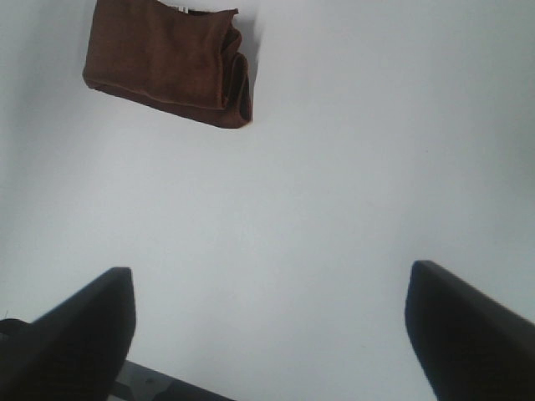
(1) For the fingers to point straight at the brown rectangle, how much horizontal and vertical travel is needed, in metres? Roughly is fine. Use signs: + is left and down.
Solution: +0.09, -0.04
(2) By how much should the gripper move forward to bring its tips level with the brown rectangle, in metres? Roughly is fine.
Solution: 0.32
